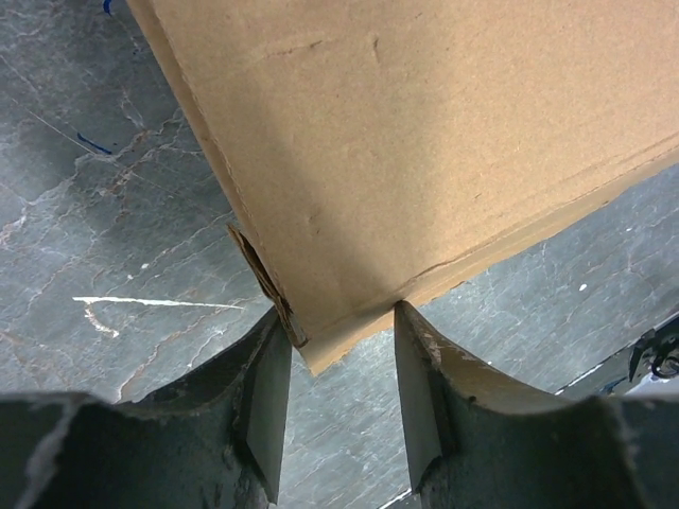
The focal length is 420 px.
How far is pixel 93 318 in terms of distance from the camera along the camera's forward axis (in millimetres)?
165

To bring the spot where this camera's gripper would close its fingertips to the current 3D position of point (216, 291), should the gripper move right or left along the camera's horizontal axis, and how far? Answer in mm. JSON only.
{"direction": "left", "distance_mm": 55}

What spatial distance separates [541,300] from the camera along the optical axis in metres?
0.314

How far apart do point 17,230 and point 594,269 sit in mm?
361

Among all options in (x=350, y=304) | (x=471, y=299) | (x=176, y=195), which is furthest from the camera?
(x=471, y=299)

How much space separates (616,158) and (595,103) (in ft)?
0.082

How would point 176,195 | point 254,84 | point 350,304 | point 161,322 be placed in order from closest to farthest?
point 254,84 → point 350,304 → point 176,195 → point 161,322

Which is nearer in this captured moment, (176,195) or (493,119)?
(493,119)

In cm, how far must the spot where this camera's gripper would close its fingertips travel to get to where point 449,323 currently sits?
14.8

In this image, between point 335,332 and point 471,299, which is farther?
point 471,299

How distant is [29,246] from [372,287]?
0.389ft

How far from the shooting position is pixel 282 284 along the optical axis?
121 mm

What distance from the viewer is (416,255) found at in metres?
0.135

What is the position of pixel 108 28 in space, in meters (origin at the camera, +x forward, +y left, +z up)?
(0.120, 0.069, 0.066)

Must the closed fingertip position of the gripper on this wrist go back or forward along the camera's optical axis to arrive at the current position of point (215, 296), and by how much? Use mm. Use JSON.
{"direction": "forward", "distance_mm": 35}

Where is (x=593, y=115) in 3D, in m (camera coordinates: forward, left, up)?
(0.135, -0.081, 0.046)

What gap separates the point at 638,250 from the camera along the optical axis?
0.342m

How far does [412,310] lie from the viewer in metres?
0.128

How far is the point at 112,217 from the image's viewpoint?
0.148 m

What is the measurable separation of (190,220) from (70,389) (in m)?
0.099

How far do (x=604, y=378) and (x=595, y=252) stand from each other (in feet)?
0.749

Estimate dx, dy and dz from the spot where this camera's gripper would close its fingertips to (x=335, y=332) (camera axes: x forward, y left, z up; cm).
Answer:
(-1.3, 0.1, -0.7)

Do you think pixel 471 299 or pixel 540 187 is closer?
pixel 540 187

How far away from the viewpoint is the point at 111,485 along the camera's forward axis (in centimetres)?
4.0

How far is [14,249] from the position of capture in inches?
5.48

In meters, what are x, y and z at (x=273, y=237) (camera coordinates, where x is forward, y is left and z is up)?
(0.115, 0.020, 0.005)

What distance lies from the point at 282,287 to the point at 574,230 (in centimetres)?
24.1
